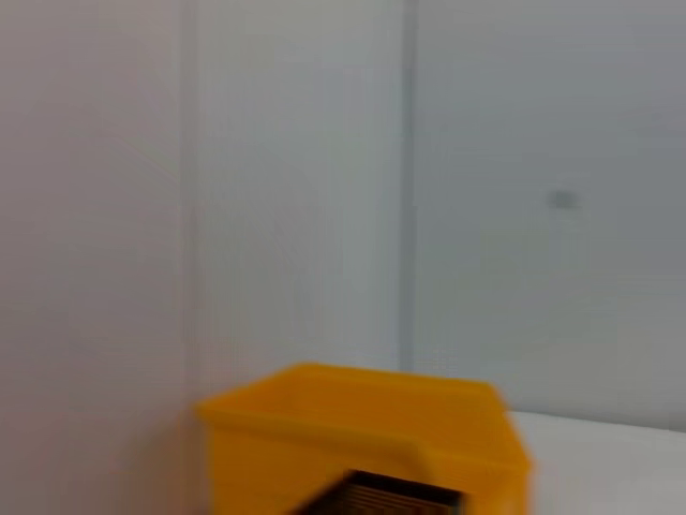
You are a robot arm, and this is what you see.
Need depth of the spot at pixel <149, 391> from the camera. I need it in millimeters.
Roughly 499 millimeters.
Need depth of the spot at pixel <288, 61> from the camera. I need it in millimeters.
Roughly 641 millimeters.
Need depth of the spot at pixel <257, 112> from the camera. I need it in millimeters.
Roughly 602 millimeters.
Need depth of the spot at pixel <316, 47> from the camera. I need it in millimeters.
Roughly 683 millimeters.
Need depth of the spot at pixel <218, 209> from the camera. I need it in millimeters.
Roughly 558 millimeters.
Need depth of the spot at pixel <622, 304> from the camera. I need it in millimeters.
Roughly 775 millimeters.
